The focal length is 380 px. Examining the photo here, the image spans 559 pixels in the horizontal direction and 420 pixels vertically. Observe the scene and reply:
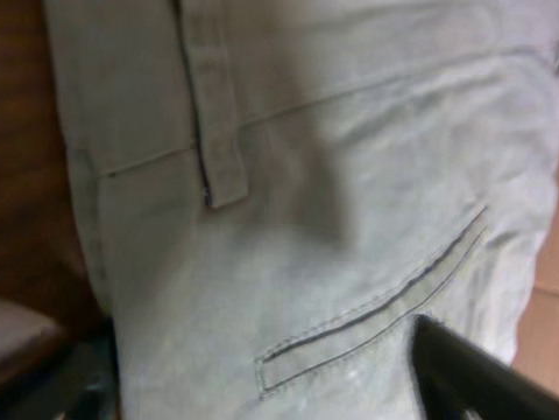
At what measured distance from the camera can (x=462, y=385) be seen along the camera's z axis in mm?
68

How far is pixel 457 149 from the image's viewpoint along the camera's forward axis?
0.145 m

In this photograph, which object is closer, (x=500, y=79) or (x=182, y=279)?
(x=182, y=279)

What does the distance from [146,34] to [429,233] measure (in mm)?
116

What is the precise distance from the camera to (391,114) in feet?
0.388

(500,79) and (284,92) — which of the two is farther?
(500,79)

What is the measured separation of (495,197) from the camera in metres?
0.174

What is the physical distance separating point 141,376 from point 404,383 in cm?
10.6

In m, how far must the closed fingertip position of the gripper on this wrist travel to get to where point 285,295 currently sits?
0.018

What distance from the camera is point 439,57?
134mm

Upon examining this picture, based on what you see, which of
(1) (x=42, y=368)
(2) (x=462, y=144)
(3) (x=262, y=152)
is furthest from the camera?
(2) (x=462, y=144)

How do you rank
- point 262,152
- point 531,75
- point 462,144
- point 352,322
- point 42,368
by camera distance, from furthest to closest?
point 531,75 > point 462,144 > point 352,322 > point 262,152 > point 42,368

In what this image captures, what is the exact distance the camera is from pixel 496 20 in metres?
0.148

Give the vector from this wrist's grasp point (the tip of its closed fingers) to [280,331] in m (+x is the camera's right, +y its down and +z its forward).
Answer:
(0.005, 0.001, 0.014)

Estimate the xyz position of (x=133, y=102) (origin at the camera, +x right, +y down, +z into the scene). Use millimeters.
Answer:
(-30, -22, 77)

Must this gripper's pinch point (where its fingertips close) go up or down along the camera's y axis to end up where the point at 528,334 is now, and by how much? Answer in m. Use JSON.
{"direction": "down", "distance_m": 0.074}

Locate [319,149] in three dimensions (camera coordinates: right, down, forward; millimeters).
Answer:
(11, -16, 103)

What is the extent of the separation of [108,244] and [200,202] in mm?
22

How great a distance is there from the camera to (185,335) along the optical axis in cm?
9.2

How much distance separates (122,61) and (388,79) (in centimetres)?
7.7

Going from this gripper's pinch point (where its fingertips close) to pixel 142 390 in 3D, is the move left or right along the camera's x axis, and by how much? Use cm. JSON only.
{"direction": "left", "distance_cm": 2.8}

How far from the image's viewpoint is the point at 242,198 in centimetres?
9.2

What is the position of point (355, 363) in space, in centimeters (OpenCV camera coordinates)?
(2.6, 5.2, 13.0)

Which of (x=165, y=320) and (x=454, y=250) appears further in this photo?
(x=454, y=250)

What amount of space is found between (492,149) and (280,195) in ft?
0.369

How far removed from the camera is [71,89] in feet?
0.250

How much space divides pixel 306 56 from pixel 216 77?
1.20 inches
